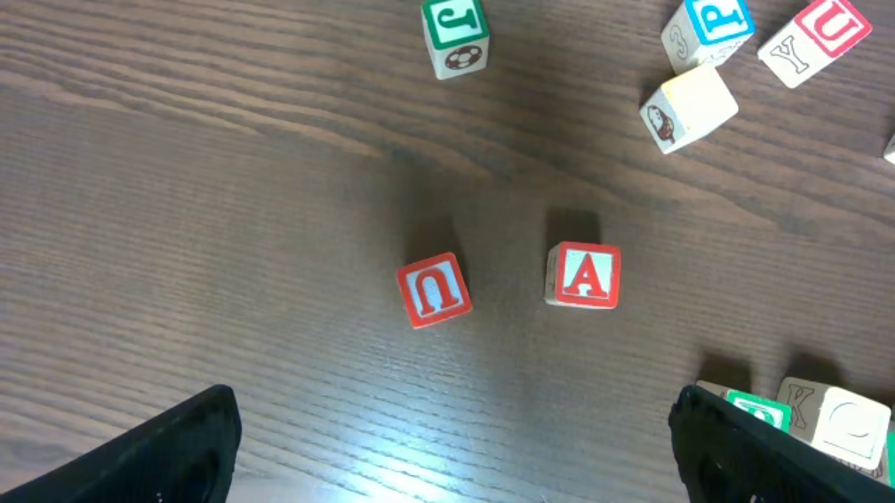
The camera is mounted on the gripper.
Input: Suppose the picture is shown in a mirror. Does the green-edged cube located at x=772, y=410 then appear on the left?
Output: Yes
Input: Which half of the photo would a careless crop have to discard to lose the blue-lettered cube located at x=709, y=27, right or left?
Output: Right
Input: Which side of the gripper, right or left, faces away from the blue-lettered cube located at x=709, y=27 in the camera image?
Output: Left
